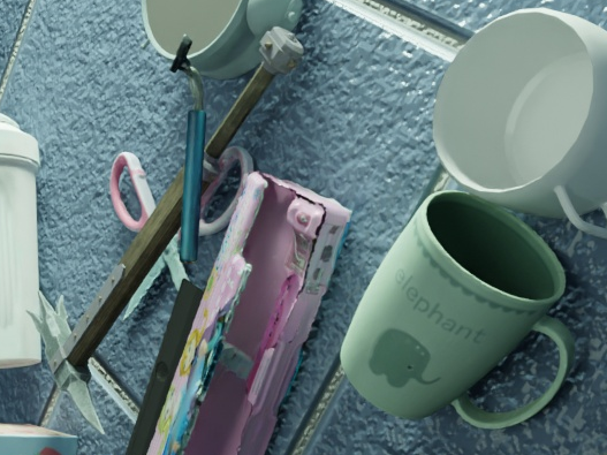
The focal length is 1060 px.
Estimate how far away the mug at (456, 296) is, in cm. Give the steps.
Edge pixels: (462, 191), (463, 420)
Real span across the view ≈ 12.0 cm
Span in pixels = √((463 − 462)² + (420 − 191)²) = 229 px
Depth = focal length × real span / span in pixels = 1060 × 12.0 / 229 = 55.5 cm
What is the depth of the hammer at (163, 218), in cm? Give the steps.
Edge pixels: (291, 33), (73, 367)
Real span across the view ≈ 28.1 cm
Span in pixels = √((291 − 73)² + (367 − 33)²) = 399 px
Depth = focal length × real span / span in pixels = 1060 × 28.1 / 399 = 74.7 cm
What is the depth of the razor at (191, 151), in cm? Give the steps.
Edge pixels: (185, 37), (195, 260)
Real span across the view ≈ 14.7 cm
Span in pixels = √((195 − 185)² + (260 − 37)²) = 223 px
Depth = focal length × real span / span in pixels = 1060 × 14.7 / 223 = 69.9 cm
